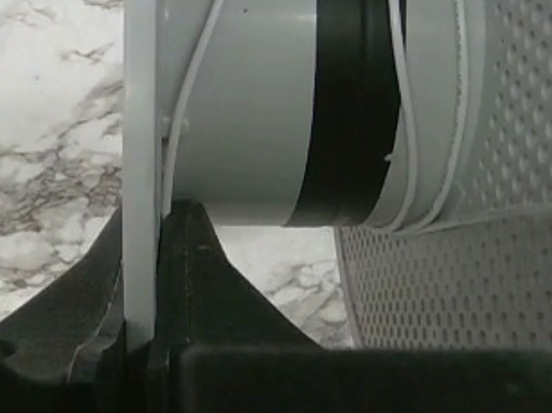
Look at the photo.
### please estimate depth for point (335, 31)
Close to 13.3 centimetres.

### Camera-to-white spool located at (249, 61) range?
Maybe 13.2 centimetres.

### From this vantage point, how far off is point (428, 266)?
It's 16.3 centimetres away.

### From this vantage point, how far off is point (338, 189)?
Depth: 15.0 centimetres.

### How far is it from point (335, 31) over to the white spool located at (249, 61)?
Around 1.8 centimetres, point to point.

### Find the depth of point (475, 275).
Point (475, 275) sits about 14.4 centimetres away.

